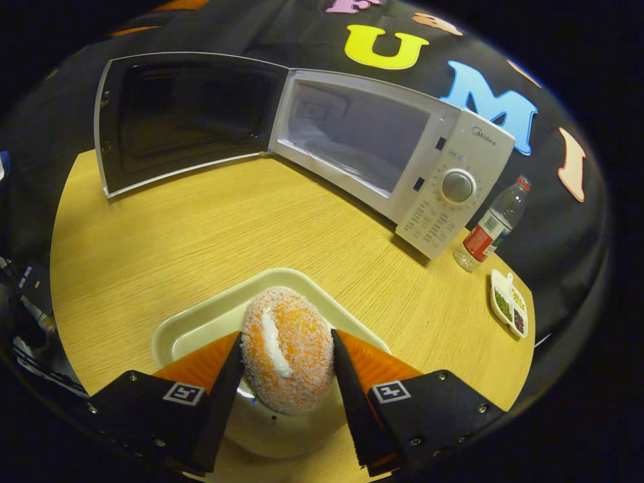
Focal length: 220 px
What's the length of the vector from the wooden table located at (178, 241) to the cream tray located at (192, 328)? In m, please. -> 0.114 metres
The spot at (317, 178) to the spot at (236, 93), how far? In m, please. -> 0.244 metres
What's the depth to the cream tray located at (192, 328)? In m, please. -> 0.145 metres
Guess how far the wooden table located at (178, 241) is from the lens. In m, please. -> 0.200 metres
